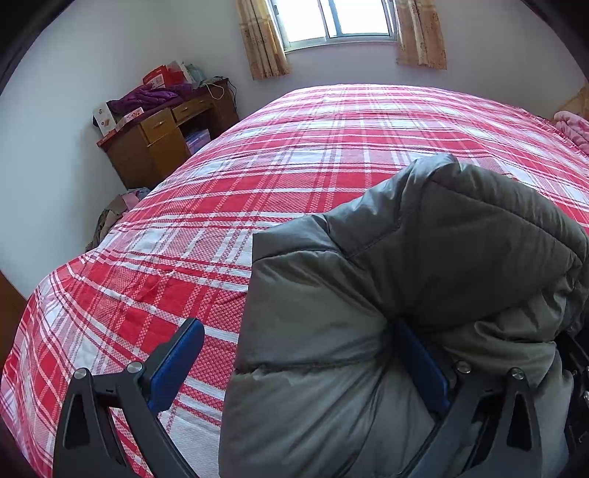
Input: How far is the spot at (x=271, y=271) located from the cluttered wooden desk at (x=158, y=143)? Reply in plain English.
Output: Taking depth into account, the spot at (x=271, y=271) and the cluttered wooden desk at (x=158, y=143) are 151.1 centimetres apart.
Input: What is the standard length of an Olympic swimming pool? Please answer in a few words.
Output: 50 metres long
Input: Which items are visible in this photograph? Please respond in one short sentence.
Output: The photograph shows a grey padded garment, a bed with a red and white plaid cover, a cluttered wooden desk, a window with curtains, and black and blue gripper fingers.
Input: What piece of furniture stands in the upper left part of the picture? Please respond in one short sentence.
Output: It is a brown wooden desk with various items on top.
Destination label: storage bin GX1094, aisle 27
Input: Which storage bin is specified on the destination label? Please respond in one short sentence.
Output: The specified storage bin is GX1094.
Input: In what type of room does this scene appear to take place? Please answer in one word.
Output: Bedroom
